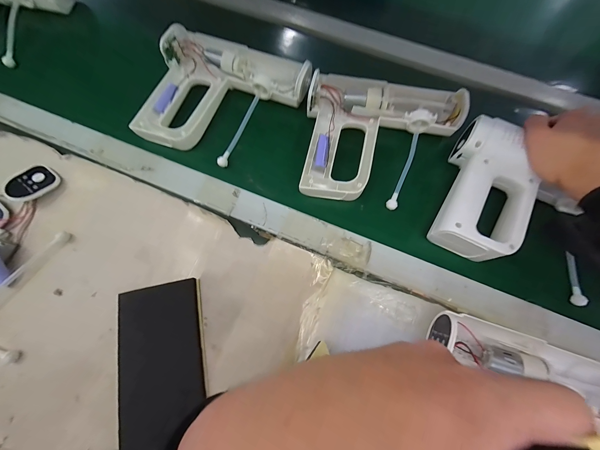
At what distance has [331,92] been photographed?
1.288 ft

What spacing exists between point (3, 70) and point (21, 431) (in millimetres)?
519

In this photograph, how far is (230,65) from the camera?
405 millimetres

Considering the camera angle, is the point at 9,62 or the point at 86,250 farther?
the point at 9,62

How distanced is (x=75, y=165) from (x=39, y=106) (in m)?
0.305

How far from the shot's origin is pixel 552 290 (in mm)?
346

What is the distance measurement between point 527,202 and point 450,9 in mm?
705

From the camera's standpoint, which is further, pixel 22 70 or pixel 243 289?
pixel 22 70

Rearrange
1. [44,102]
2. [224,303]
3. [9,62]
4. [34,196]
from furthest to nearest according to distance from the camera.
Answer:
[44,102] > [9,62] > [34,196] > [224,303]

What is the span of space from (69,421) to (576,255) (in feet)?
2.027

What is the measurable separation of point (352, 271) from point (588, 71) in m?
0.872

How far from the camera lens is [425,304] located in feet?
1.026

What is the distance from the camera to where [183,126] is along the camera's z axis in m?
0.372

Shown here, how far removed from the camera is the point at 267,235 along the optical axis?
34.9 cm

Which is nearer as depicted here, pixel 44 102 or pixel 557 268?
pixel 557 268

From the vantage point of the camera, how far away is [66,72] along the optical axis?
0.562 metres

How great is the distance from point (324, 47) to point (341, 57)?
3.6 centimetres

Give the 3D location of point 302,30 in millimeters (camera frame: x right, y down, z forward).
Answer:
(4, -326, 451)

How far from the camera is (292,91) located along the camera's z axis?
0.396 metres

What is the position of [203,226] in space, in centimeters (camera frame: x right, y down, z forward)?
(-12.8, 0.2, 35.7)

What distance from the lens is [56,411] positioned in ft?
0.972

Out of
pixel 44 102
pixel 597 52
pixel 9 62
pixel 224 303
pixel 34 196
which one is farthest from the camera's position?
pixel 597 52

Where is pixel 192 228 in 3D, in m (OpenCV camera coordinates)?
(-0.143, 0.005, 0.358)
